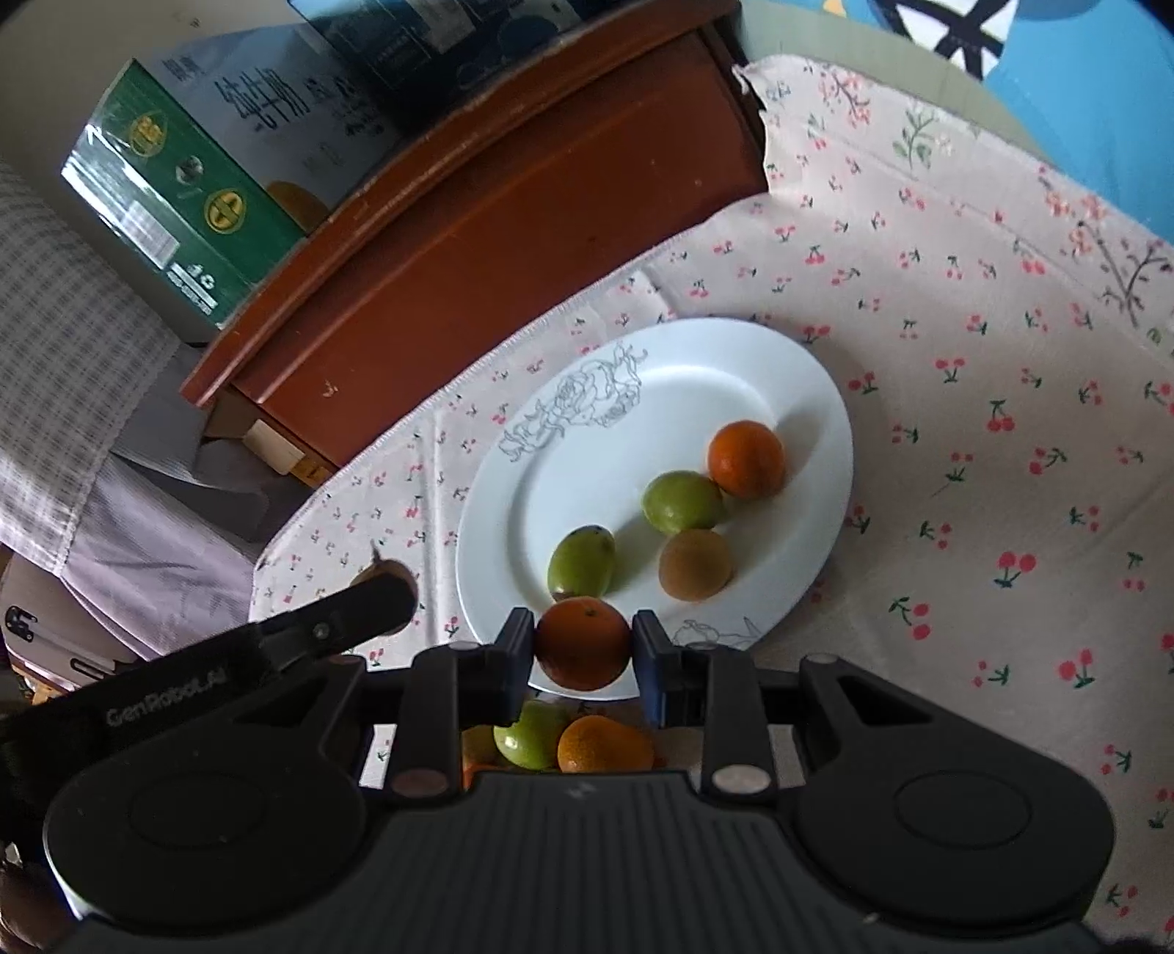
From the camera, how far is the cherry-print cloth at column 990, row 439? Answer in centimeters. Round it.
17 centimeters

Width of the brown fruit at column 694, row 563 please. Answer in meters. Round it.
0.03 meters

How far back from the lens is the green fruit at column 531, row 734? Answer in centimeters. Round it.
19 centimeters

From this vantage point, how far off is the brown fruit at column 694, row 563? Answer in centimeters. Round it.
19 centimeters

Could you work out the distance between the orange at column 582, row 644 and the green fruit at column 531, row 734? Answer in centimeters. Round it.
8 centimeters

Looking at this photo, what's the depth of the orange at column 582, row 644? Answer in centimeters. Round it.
13 centimeters

